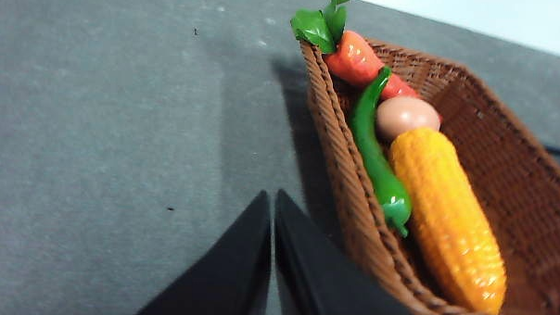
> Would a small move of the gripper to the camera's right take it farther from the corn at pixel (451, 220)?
no
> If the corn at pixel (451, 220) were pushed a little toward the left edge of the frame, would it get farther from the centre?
no
